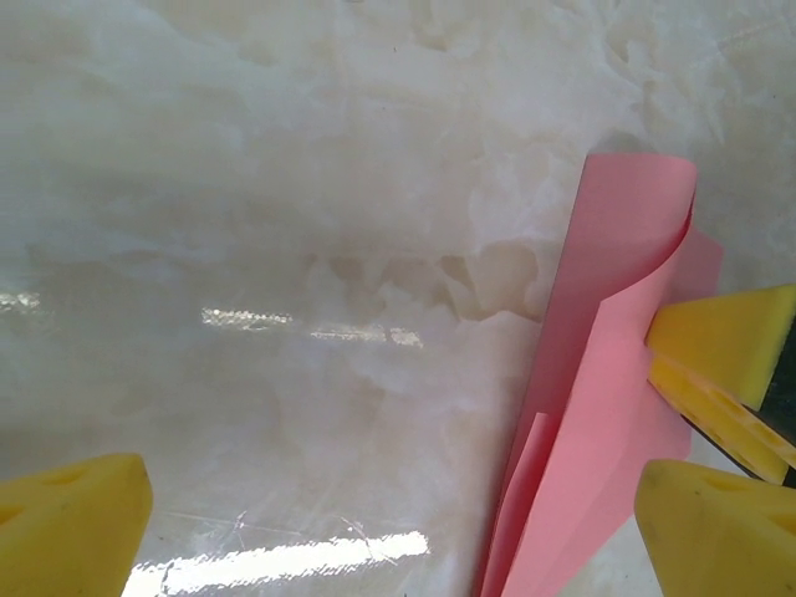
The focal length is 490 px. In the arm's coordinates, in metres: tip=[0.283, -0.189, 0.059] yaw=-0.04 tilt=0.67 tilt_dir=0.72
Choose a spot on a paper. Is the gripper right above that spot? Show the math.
Paper: at (634, 255)
Going straight down, the gripper lands at: (308, 425)
Offset right in the image ≈ 0.117 m
Offset up in the image ≈ 0.051 m
Image right, in the arm's axes = (cos(yaw), sin(yaw)) = (cos(-0.04), sin(-0.04)) = (0.999, -0.040)
Image up, in the arm's axes = (-sin(yaw), cos(yaw)) = (0.040, 0.999)
Move = offset right · image right + offset up · image up = 0.117 · (0.999, -0.040) + 0.051 · (0.040, 0.999) = (0.119, 0.046) m
Target = tip + move = (0.283, -0.189) + (0.119, 0.046) = (0.402, -0.143) m
Distance to move = √(0.119² + 0.046²) = 0.128 m
Lined up (within 0.02 m)? 0.128 ≥ 0.02, so no
